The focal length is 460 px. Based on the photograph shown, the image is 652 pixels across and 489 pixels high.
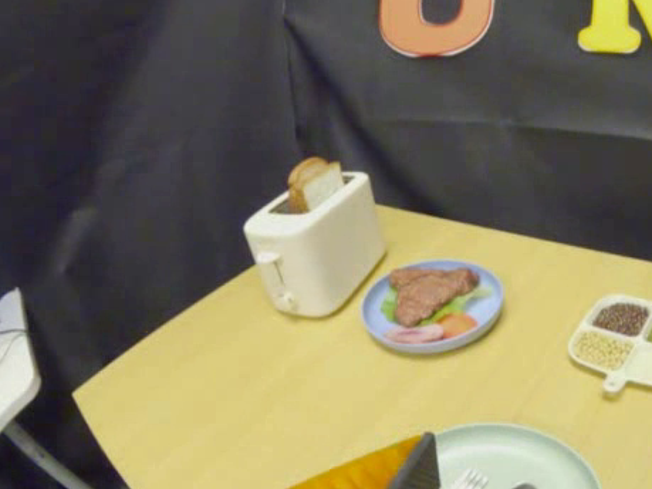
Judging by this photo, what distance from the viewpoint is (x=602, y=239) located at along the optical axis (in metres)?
0.743

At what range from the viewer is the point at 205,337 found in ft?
2.350

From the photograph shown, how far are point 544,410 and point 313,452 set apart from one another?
26.2cm

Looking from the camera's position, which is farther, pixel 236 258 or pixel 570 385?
pixel 236 258

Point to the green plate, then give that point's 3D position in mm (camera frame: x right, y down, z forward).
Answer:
[557,472], at (181, 244, 330)

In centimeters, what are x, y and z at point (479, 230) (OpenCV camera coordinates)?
(29.7, -3.0, 84.8)

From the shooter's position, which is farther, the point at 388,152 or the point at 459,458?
the point at 388,152

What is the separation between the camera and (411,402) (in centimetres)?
49.0

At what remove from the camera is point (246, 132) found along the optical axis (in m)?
1.072

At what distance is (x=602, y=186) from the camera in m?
0.699

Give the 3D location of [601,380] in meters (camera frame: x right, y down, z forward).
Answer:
(0.291, 0.181, 0.421)

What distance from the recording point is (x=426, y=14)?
0.817 m

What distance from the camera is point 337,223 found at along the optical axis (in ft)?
2.157

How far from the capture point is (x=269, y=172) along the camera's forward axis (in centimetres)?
113.5

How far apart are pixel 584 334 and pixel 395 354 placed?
244mm

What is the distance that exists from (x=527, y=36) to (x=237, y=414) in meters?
0.818

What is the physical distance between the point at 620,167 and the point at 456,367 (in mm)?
499

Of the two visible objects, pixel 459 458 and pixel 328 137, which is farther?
pixel 328 137
